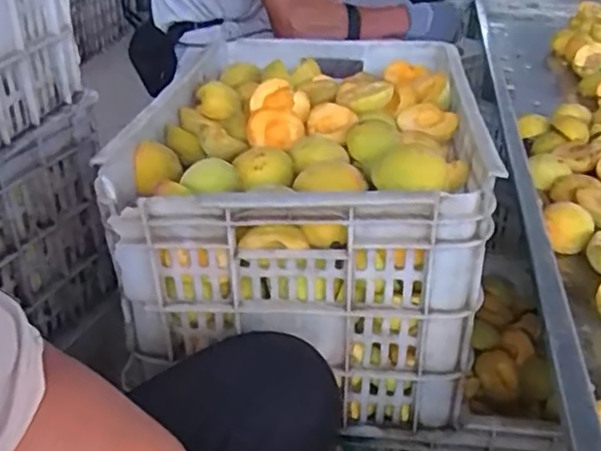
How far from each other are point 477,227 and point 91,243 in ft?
1.64

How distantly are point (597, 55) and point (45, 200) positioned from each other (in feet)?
3.43

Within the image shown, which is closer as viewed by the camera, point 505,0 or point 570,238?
point 570,238

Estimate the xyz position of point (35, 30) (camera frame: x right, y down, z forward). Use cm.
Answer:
(-25.3, -18.7, 65.1)

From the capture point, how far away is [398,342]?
63.4 centimetres

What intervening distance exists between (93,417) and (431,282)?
33.0 cm

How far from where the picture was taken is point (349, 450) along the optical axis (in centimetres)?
75.6

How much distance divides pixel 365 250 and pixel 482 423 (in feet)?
0.86

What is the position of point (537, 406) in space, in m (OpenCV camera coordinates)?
(0.281, 0.215, 0.802)

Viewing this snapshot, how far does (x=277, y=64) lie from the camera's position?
87.9cm

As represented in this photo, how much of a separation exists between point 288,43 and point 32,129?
0.43 m

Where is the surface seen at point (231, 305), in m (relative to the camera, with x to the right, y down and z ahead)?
(-0.063, 0.073, 0.616)

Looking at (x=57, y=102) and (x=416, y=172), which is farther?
(x=57, y=102)

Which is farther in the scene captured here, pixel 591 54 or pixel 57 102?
pixel 591 54

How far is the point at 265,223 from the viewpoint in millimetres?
561

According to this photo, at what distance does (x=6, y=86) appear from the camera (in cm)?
61.7

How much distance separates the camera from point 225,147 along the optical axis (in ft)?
2.25

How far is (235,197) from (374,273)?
145 millimetres

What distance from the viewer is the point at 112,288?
923mm

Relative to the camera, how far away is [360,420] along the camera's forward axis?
0.68 metres

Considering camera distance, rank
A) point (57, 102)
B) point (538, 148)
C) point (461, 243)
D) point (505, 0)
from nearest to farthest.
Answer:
point (461, 243)
point (57, 102)
point (538, 148)
point (505, 0)

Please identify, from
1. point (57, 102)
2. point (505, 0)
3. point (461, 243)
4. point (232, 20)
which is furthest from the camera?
point (505, 0)

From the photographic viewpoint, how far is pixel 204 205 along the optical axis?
0.54 metres
